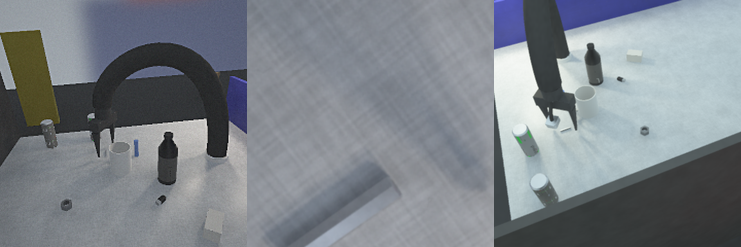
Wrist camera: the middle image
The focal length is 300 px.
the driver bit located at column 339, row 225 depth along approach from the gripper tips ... 0.7 centimetres
